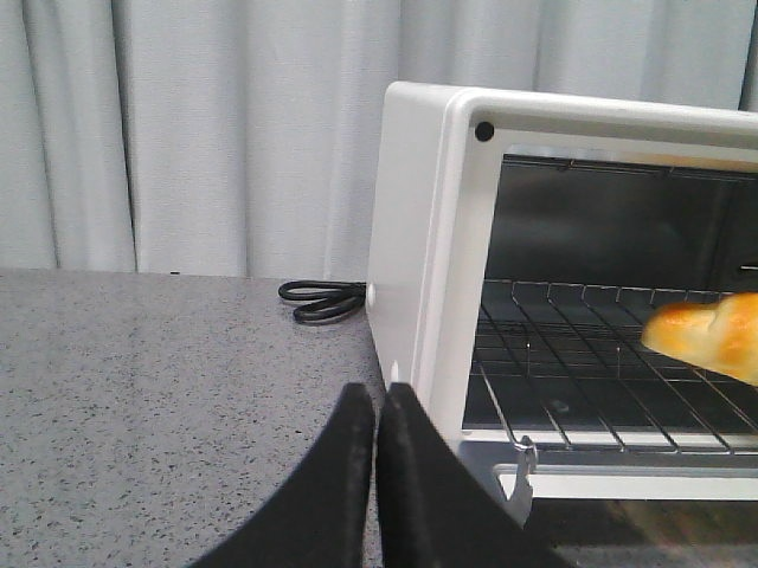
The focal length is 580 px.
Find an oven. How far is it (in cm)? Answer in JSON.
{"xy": [540, 219], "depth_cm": 47.5}
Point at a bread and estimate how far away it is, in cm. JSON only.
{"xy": [708, 336], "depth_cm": 28.5}
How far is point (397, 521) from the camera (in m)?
0.073
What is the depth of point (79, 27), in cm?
51.2
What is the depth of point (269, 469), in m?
0.316
